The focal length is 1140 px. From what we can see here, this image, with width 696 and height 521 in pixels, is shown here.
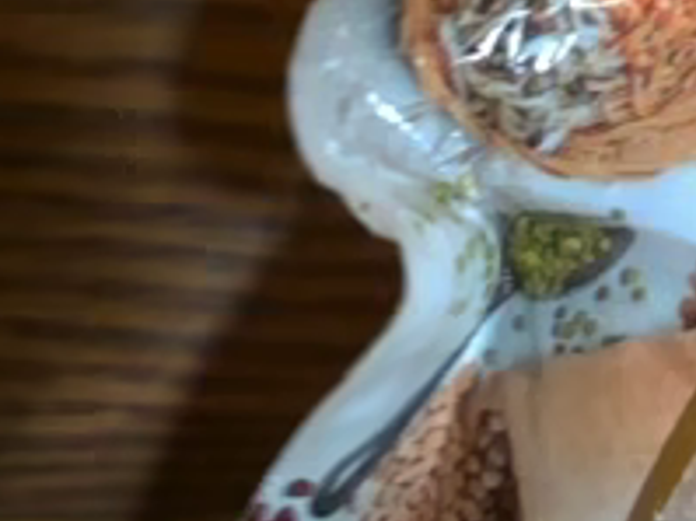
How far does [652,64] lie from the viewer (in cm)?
9.5

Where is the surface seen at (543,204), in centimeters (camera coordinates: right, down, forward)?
(1.7, -0.5, 9.9)

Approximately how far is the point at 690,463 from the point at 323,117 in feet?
0.157

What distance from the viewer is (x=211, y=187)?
102 millimetres

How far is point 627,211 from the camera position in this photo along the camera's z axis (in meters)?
0.101

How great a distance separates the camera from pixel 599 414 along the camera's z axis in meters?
0.104

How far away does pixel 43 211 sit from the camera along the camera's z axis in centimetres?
10.0

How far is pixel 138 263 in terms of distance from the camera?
4.03 inches

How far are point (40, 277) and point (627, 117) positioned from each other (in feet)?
0.174

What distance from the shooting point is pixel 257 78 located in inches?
3.95

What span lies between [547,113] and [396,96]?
13 mm

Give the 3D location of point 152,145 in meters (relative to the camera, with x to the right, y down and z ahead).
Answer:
(-0.017, -0.010, 0.100)

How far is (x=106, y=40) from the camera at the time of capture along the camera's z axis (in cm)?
9.7

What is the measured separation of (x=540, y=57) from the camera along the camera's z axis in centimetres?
9.4

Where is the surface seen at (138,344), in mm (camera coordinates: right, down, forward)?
(-19, 8, 104)

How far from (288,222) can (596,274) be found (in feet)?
0.092
